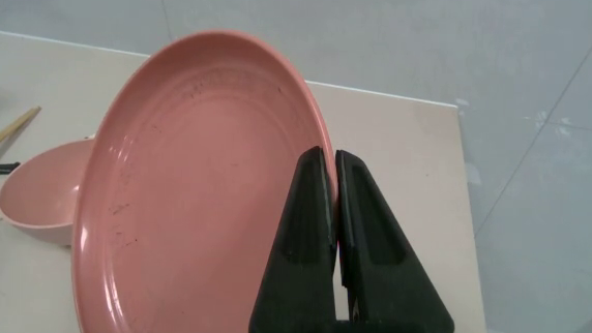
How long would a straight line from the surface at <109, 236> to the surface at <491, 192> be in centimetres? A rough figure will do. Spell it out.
eighty centimetres
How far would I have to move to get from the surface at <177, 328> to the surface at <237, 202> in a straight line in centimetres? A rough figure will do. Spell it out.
seven centimetres
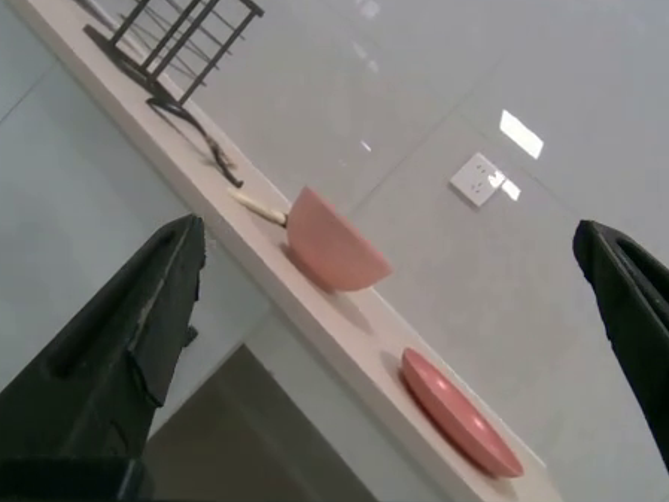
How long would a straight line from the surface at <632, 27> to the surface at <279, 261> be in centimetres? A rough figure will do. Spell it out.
ninety centimetres
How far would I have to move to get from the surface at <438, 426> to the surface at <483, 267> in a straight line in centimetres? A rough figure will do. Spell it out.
fifty-six centimetres
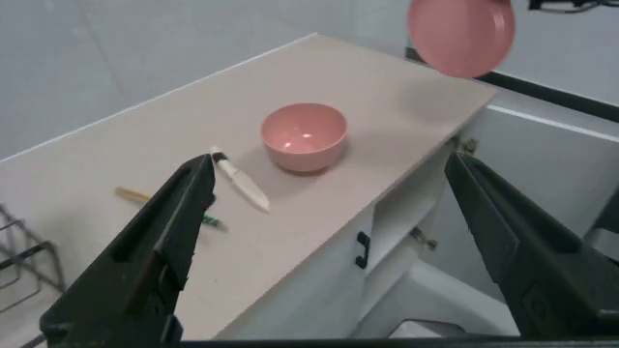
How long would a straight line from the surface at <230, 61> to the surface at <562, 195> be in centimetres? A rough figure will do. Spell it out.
eighty-nine centimetres
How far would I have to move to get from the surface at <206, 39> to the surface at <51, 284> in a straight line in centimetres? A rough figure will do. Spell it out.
sixty-two centimetres
